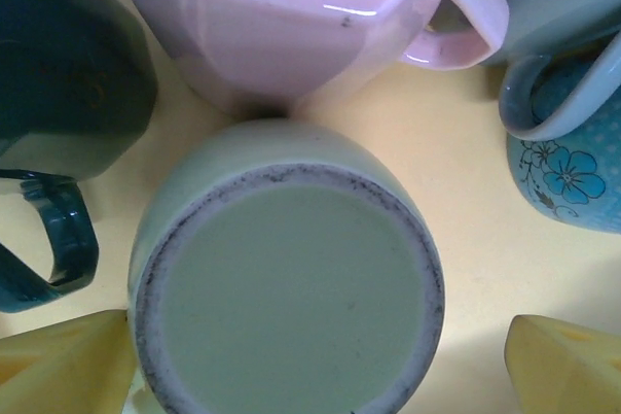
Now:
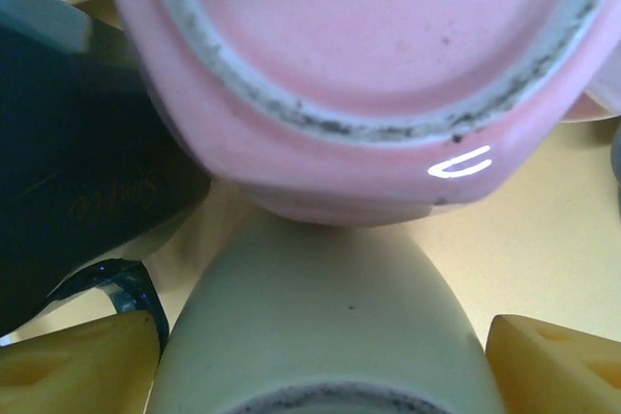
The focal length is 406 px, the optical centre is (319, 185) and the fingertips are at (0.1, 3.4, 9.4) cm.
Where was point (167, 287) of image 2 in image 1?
[108, 214]
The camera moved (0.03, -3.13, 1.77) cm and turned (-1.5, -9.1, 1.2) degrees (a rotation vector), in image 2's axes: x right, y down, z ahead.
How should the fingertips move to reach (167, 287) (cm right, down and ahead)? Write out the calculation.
Same point in image 1: (108, 214)
Lens distortion: small
Corrected for the turn = (108, 214) rotated by (1.5, 9.1, -1.2) degrees = (185, 205)
Shift in y = 205 - 287 = -82 px
Pixels from centre = 205 - 185 = 20 px
Depth = (focal length × move down - pixels from centre × move ahead) / shift = (406 × (-3.13) - 20 × 1.77) / (-82) = (-1270.78 - 35.4) / (-82) = -1306.18 / (-82) = 15.9 cm
Right of the camera = (x - centre x) × depth / focal length = (167 - 319) × 15.9 / 406 = -6.0 cm
Down from the camera = (y - centre y) × depth / focal length = (287 - 185) × 15.9 / 406 = 4.0 cm
Offset = (right, down, depth) - fingertips = (-6.0, 4.0, 15.9) - (0.1, 3.4, 9.4) = (-6.1, 0.6, 6.5) cm
Would the fingertips close on that exact spot? no
